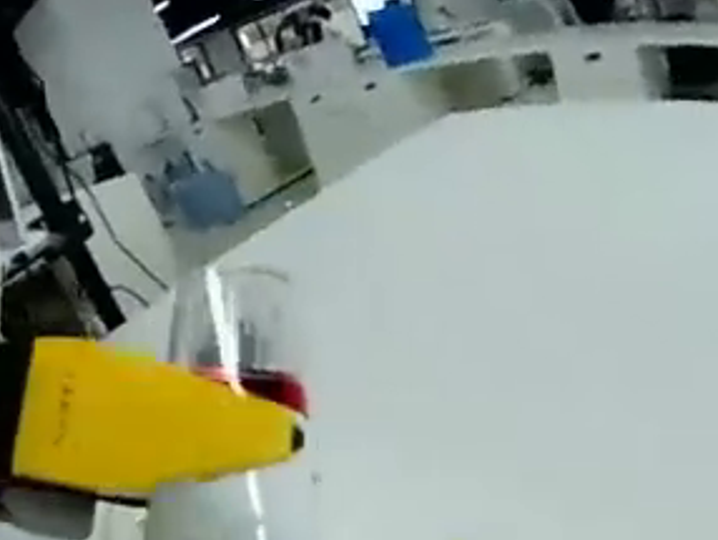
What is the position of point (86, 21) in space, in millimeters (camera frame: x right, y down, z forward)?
(-2172, -2280, 3793)

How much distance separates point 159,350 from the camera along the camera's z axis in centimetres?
46.1

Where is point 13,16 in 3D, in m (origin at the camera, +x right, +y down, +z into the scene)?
(-2.915, -2.518, 3.691)

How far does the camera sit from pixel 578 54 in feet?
6.380

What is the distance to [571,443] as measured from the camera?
24.3cm

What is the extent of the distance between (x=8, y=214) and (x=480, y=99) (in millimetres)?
2989

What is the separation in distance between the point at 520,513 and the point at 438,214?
0.393m

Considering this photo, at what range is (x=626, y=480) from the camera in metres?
0.211

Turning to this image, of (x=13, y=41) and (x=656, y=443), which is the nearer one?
(x=656, y=443)

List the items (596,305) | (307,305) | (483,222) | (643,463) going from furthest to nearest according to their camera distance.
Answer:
(483,222)
(307,305)
(596,305)
(643,463)

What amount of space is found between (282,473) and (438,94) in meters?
2.876

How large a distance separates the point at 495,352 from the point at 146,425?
27.5cm

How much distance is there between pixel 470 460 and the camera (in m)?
0.252

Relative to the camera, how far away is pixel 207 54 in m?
5.180

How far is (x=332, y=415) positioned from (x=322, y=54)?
2970mm

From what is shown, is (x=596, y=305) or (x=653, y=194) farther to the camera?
(x=653, y=194)

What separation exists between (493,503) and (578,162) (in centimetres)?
50.8

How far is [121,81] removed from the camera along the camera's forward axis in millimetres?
3994

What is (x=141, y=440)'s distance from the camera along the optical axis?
84mm

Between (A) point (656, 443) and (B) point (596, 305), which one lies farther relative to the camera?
(B) point (596, 305)

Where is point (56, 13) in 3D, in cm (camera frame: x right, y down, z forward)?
(-236.6, -232.7, 359.4)

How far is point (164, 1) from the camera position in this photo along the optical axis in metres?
4.725

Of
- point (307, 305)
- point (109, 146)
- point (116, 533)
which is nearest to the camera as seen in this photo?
point (116, 533)
